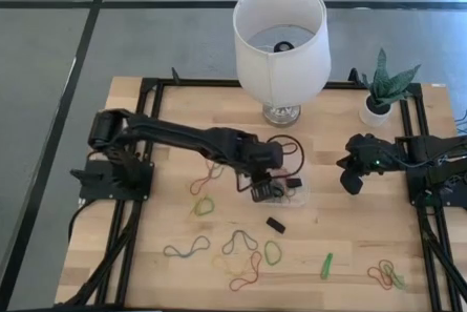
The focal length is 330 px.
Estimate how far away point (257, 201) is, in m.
0.845
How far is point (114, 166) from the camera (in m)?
0.857
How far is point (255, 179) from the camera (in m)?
0.868
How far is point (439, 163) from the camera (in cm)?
76.8
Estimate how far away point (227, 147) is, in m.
0.714
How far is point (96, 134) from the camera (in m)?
0.674
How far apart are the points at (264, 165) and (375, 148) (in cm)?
25.8
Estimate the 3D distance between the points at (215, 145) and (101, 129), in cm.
23.2
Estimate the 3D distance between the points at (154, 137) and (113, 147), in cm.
8.8
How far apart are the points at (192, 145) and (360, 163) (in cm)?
43.5
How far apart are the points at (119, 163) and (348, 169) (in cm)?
58.1
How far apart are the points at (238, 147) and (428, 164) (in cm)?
43.8
